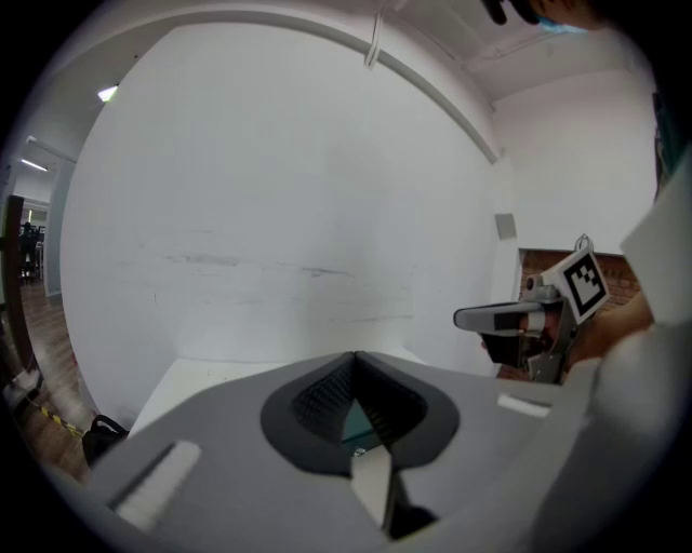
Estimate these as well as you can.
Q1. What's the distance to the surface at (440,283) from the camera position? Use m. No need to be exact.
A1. 0.70 m.

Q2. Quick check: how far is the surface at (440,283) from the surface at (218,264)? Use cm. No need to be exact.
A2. About 83 cm apart.

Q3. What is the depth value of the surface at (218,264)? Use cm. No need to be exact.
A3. Maybe 34 cm.

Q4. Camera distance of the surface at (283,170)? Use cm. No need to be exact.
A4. 37 cm from the camera.

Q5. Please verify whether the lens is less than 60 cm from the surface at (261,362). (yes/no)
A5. yes

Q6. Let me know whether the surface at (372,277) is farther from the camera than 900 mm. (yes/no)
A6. no

